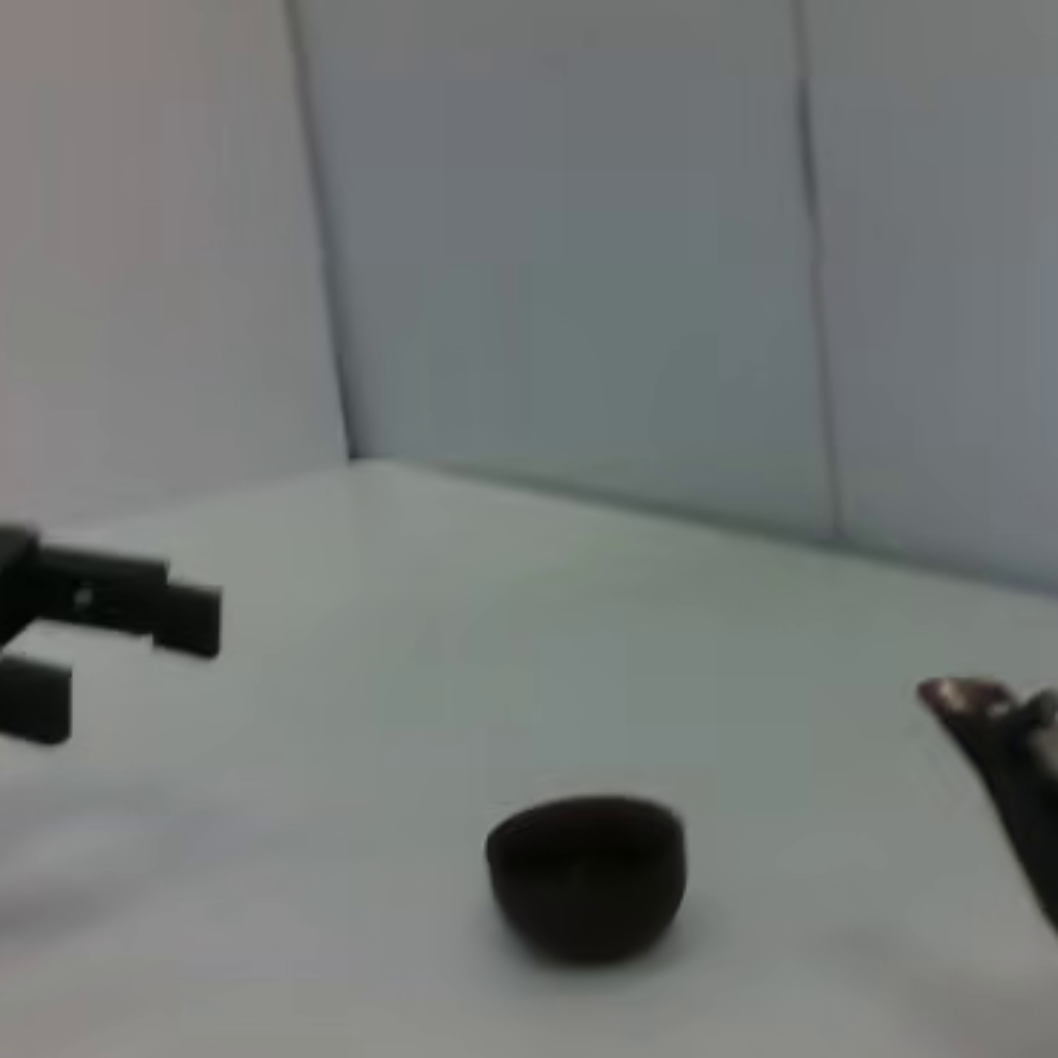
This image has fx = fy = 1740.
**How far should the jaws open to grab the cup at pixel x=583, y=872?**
From the image, the width of the cup at pixel x=583, y=872 is estimated at 4.8 centimetres.

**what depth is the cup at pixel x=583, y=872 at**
The cup at pixel x=583, y=872 appears at a camera distance of 45.2 centimetres.

